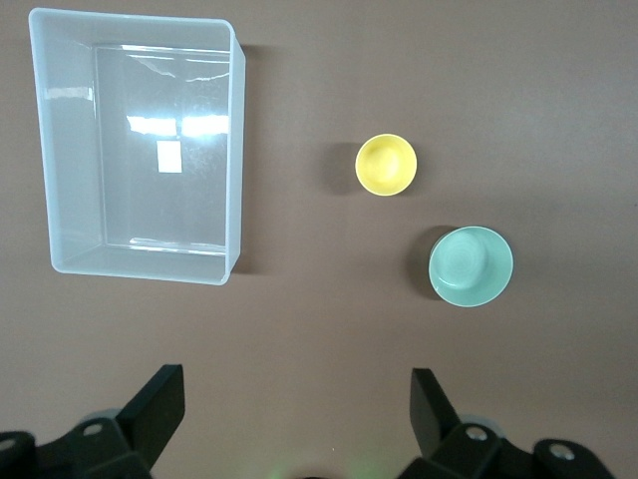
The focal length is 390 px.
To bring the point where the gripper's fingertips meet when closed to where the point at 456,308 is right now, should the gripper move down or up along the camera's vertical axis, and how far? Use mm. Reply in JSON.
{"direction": "down", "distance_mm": 41}

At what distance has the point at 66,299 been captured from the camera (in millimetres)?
630

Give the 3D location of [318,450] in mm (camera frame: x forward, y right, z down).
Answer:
(675, -6, 363)

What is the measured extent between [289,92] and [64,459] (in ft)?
1.736

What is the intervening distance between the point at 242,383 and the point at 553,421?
1.738 ft

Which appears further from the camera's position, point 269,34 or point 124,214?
point 124,214

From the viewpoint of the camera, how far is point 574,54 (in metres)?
0.529

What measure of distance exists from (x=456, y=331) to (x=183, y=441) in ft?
1.673

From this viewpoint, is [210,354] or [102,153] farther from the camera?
[210,354]

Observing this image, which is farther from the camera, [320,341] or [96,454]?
[320,341]

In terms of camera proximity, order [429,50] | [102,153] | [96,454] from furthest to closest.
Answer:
1. [102,153]
2. [429,50]
3. [96,454]

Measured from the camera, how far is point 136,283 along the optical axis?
62.0 cm

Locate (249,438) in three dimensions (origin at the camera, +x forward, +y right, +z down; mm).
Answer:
(674, -127, 342)

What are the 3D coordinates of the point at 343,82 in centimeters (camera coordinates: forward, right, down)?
(54.6, 3.0, -22.9)

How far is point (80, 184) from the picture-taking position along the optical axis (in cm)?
55.4

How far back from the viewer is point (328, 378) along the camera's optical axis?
644mm

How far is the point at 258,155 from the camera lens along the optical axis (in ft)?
1.873

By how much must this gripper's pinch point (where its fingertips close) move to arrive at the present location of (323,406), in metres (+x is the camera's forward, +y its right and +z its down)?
(0.492, 0.013, 0.215)

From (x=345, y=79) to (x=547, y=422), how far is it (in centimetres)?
64.7

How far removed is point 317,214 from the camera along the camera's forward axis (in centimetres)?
58.7

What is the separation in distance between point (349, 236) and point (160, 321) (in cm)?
33.9

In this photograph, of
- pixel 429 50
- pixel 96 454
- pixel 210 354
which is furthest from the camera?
pixel 210 354

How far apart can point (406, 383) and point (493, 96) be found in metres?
0.464

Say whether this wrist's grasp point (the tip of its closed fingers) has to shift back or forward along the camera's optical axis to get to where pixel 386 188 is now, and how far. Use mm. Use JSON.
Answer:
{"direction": "forward", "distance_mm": 380}

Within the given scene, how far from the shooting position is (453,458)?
0.306ft

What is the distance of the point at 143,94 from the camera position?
0.559 meters

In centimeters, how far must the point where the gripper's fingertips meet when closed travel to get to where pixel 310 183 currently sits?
44.1
